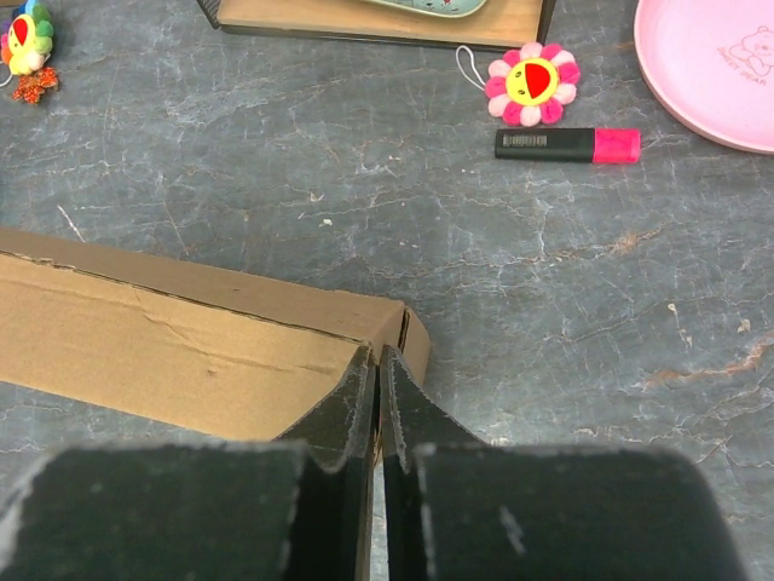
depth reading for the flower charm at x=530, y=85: 37 centimeters
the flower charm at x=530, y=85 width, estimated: 7 centimeters
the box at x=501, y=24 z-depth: 39 centimeters
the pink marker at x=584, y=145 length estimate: 10 centimeters
